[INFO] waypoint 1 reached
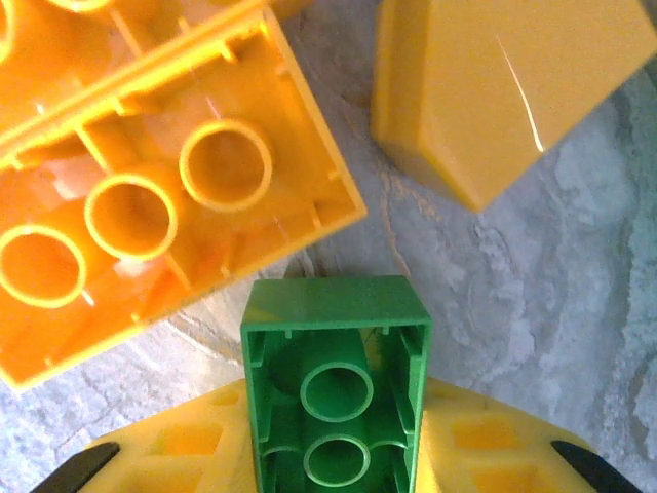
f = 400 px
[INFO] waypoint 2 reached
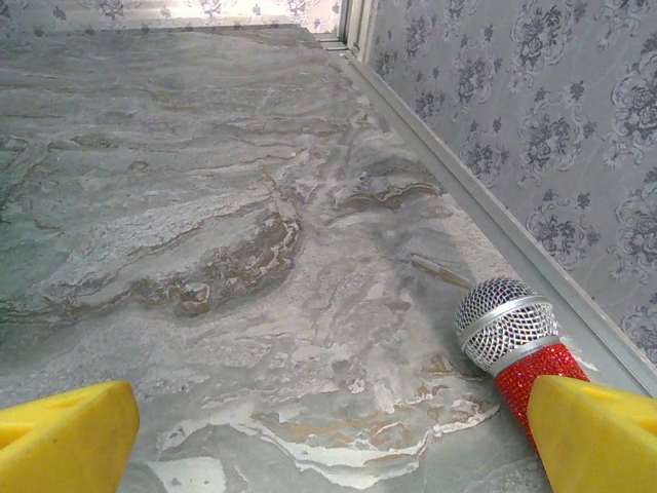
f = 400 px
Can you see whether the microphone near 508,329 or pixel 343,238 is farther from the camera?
pixel 343,238
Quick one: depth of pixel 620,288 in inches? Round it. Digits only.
12
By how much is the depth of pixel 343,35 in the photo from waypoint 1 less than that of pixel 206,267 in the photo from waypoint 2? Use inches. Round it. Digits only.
7
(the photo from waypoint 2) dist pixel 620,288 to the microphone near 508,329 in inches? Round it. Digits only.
7
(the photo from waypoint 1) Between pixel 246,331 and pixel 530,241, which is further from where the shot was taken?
pixel 530,241
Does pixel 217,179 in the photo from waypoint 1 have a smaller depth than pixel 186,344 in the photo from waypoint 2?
Yep
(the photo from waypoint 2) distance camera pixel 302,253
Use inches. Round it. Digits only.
11
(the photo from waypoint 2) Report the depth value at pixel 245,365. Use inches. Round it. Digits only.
8
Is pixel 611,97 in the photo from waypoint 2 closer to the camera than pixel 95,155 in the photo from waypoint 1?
Nope
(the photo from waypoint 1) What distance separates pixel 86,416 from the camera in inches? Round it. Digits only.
4
